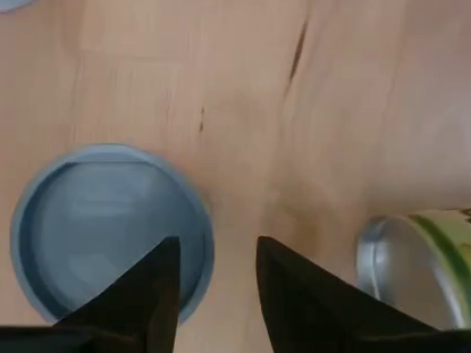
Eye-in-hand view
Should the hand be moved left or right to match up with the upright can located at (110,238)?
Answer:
My answer: left.
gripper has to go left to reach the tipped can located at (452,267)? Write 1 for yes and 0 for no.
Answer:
0
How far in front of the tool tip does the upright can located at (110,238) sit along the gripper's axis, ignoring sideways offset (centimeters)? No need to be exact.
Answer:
5 centimeters along the approach axis.
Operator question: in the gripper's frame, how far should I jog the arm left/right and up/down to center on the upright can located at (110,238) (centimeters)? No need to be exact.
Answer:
It's 4 centimeters to the left and 2 centimeters down in the gripper's frame.
